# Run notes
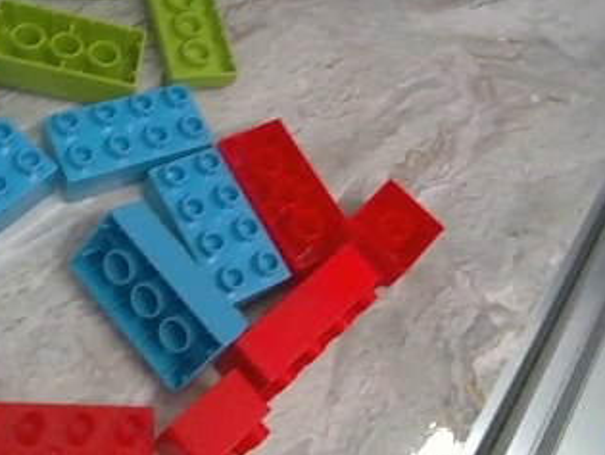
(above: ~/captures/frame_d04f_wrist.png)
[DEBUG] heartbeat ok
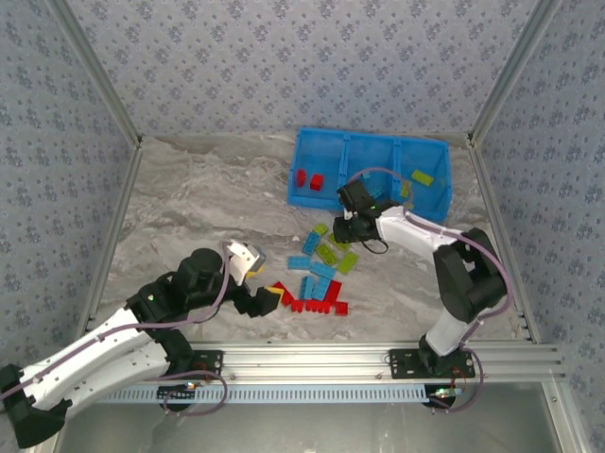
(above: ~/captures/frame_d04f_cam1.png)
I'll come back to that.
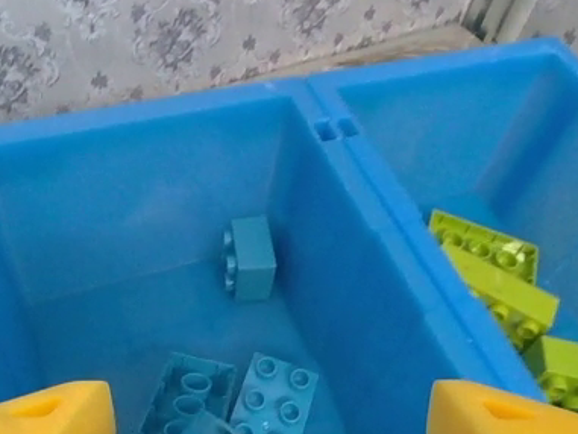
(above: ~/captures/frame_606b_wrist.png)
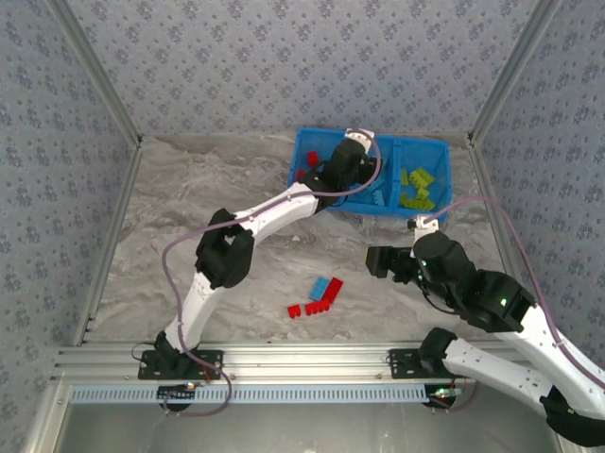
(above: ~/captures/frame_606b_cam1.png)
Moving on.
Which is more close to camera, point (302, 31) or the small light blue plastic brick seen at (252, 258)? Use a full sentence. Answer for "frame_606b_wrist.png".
In the comparison between point (302, 31) and the small light blue plastic brick seen at (252, 258), the closer to the camera is the small light blue plastic brick seen at (252, 258).

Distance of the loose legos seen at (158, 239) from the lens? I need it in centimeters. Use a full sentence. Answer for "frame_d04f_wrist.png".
The loose legos seen at (158, 239) appears at a camera distance of 27.3 cm.

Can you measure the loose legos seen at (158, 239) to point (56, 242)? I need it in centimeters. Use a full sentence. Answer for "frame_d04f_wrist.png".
The Euclidean distance from the loose legos seen at (158, 239) to point (56, 242) measures 4.7 cm.

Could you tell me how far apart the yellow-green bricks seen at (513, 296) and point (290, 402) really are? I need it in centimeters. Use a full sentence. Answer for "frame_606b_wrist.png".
The vector from the yellow-green bricks seen at (513, 296) to point (290, 402) has a length of 12.7 cm.

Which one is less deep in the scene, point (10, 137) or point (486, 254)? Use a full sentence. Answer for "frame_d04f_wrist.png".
Between point (10, 137) and point (486, 254), the one more in the foreground is point (10, 137).

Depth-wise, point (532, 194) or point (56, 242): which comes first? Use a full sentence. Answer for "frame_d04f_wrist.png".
Point (532, 194) and point (56, 242) differ in depth, and the closer of them is point (56, 242).

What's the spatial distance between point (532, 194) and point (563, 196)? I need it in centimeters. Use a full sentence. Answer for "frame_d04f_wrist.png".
The direct distance between point (532, 194) and point (563, 196) works out to 1.9 cm.

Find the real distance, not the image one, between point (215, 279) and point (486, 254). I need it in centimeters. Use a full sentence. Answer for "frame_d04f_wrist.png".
Between point (215, 279) and point (486, 254), the distance is 14.0 cm.

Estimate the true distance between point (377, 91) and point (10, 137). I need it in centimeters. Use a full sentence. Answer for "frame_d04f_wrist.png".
Taking depth into account, point (377, 91) and point (10, 137) are 18.4 cm apart.

